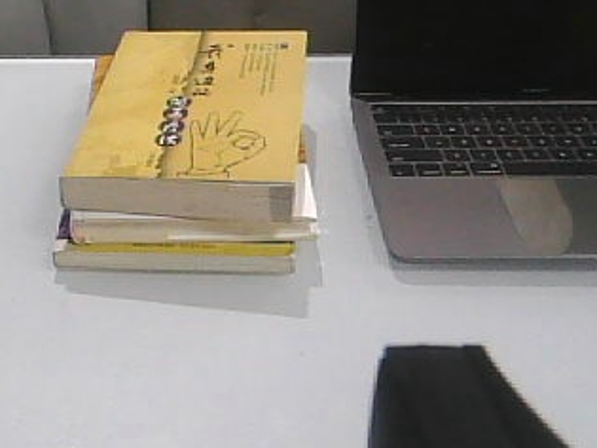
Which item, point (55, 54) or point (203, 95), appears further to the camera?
point (55, 54)

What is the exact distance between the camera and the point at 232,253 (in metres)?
0.582

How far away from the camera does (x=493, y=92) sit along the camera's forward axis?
771 millimetres

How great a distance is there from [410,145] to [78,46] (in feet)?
1.663

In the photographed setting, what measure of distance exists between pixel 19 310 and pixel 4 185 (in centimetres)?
13.8

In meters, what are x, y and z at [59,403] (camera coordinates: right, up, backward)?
(-0.129, -0.097, -0.495)

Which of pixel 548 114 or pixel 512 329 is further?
pixel 548 114

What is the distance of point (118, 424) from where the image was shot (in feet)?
1.596

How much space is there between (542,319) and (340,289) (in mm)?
118

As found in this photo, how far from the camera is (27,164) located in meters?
0.677

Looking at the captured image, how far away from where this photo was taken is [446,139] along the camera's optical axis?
715mm

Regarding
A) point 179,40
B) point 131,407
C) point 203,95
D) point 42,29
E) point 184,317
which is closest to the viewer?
point 131,407

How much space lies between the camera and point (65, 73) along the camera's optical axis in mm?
791

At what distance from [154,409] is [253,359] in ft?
0.215

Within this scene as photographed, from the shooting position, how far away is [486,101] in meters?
0.766

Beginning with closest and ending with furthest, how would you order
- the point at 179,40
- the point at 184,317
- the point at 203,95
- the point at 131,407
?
the point at 131,407
the point at 184,317
the point at 203,95
the point at 179,40

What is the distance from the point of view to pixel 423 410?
3.87 inches

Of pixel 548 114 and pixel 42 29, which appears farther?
pixel 42 29

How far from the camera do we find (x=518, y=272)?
23.89 inches

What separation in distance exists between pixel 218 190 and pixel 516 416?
46.7 cm

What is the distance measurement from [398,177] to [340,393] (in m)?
0.204

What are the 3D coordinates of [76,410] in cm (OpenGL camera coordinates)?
(-11.8, -10.0, -49.1)

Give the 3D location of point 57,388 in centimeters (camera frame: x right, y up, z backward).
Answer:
(-13.2, -9.0, -50.3)
